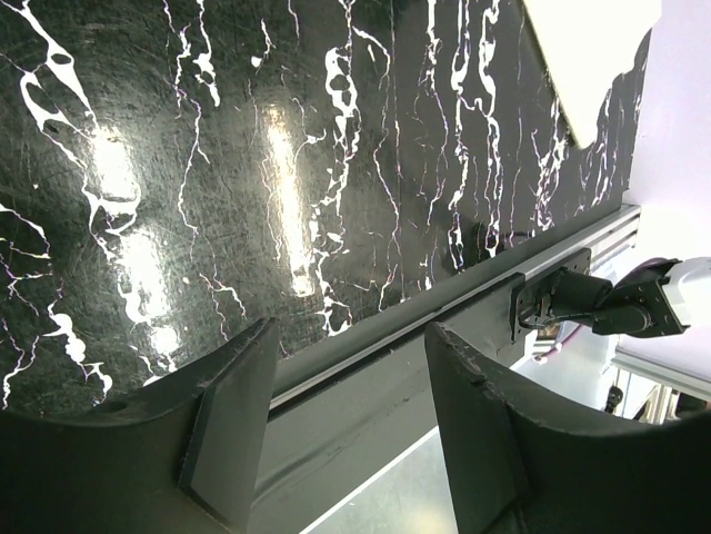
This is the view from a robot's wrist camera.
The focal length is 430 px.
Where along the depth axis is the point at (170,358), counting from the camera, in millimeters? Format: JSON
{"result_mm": 258}
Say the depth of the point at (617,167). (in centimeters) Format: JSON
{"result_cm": 63.6}
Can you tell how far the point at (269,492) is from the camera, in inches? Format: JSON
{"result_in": 13.0}
